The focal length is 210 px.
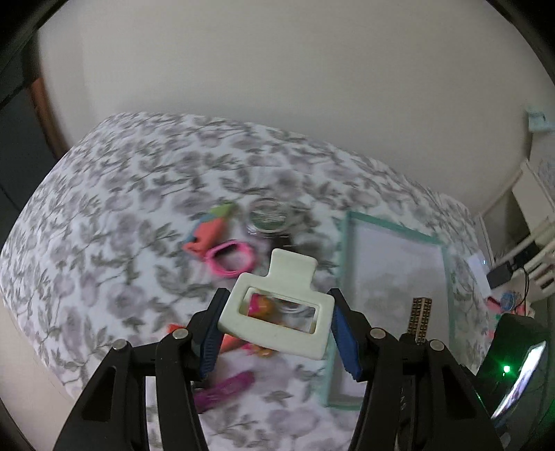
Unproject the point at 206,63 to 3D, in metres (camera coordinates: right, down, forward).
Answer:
(-0.178, -0.446, 0.384)

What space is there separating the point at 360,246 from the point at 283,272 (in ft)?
0.853

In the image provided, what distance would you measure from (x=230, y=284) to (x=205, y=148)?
1.009 feet

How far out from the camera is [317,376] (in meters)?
0.229

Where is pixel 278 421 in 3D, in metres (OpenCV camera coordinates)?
(0.003, 0.227, 0.192)

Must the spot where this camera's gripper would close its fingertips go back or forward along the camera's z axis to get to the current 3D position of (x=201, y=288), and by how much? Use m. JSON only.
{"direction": "forward", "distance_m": 0.141}

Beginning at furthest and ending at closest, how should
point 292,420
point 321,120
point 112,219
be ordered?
point 321,120
point 112,219
point 292,420

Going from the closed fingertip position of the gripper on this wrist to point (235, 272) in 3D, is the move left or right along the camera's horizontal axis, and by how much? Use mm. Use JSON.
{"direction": "left", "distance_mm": 54}

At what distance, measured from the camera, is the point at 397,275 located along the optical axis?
313 millimetres

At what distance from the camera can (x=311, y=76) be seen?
37.1 cm

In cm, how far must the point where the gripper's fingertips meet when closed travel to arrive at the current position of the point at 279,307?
14.8

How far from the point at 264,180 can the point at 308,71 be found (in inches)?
11.07

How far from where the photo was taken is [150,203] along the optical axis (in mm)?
329

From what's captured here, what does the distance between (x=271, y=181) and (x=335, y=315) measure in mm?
320

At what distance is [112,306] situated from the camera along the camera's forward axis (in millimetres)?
232

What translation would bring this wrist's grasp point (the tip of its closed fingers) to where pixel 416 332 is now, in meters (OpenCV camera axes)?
(0.143, 0.061, 0.038)

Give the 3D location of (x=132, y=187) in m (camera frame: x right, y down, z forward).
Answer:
(-0.284, -0.100, 0.343)

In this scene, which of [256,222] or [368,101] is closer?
[256,222]

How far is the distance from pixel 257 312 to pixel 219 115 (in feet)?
1.714

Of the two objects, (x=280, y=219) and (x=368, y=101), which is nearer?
(x=280, y=219)

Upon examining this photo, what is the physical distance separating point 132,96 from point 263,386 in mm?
863

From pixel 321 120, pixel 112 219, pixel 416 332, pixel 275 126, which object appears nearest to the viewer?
pixel 416 332

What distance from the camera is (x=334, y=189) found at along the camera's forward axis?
39.2 centimetres

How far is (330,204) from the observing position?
0.374 m

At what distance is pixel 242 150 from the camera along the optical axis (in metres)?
0.425

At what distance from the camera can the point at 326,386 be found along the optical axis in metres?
0.203

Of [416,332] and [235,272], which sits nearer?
[416,332]
